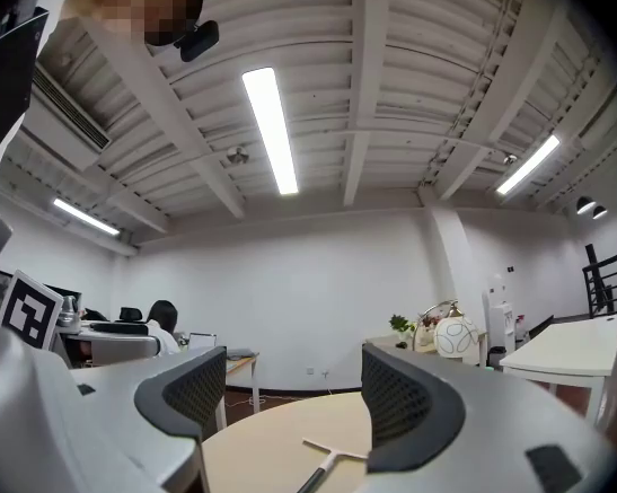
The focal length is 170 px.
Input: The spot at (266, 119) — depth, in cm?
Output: Close to 99 cm.
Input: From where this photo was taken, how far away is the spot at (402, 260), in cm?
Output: Depth: 253 cm.
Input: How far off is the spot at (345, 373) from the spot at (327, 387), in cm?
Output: It's about 32 cm.
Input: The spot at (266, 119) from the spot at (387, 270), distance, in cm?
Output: About 242 cm apart.
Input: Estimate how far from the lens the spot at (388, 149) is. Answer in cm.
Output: Approximately 210 cm.
